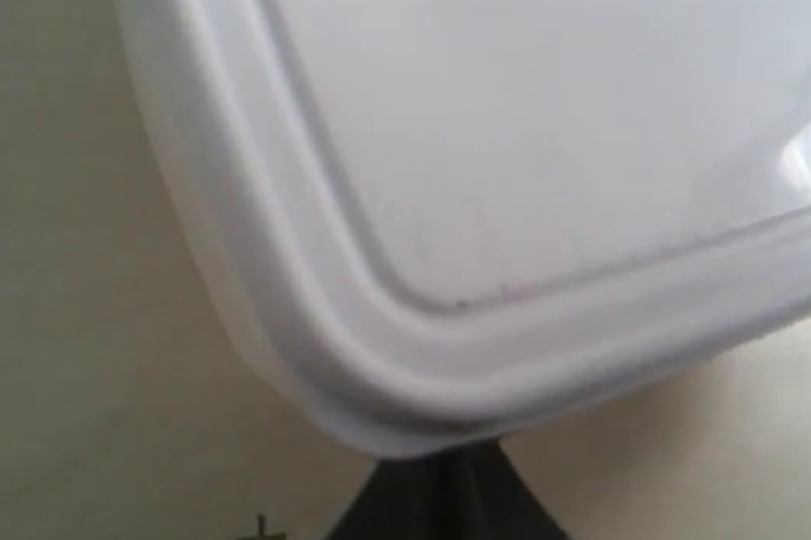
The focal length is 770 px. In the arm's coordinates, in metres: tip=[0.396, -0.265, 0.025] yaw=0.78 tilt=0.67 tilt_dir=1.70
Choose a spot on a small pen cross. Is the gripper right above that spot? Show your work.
Small pen cross: pixel (260, 539)
Going straight down, the gripper lands at: (351, 455)
Offset right in the picture ≈ -0.018 m
Offset up in the picture ≈ -0.015 m
Picture right, in the arm's axes = (cos(yaw), sin(yaw)) = (cos(0.78), sin(0.78)) = (0.711, 0.703)
Picture up, in the arm's axes = (-sin(yaw), cos(yaw)) = (-0.703, 0.711)
Move = offset right * picture right + offset up * picture up = -0.018 * (0.711, 0.703) + (-0.015) * (-0.703, 0.711) = (-0.002, -0.023) m
Goal = tip + move = (0.396, -0.265) + (-0.002, -0.023) = (0.394, -0.288) m
Distance to move = sqrt((-0.002)^2 + (-0.023)^2) = 0.023 m
Lined up (within 0.02 m)? 0.023 >= 0.02, so no
